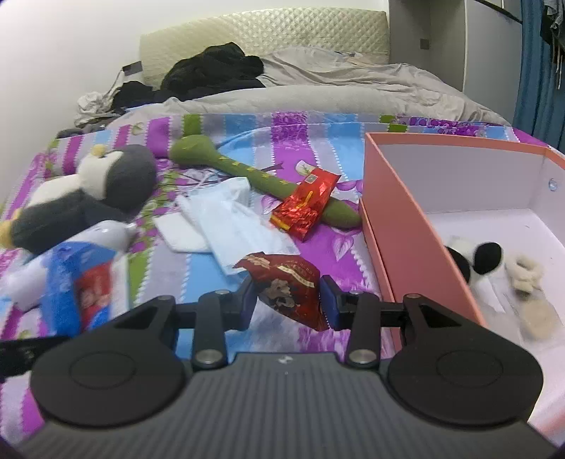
Q1. Would the bright red foil packet at [305, 208] lead if the dark red foil snack packet at [288, 286] and the bright red foil packet at [305, 208] got reeled in toward the camera together? Return JSON.
A1. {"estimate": "no"}

Q2. Which way should the gripper drift, right or left, to bump into the salmon-pink box at [399, 226]? Return JSON.
A2. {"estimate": "right"}

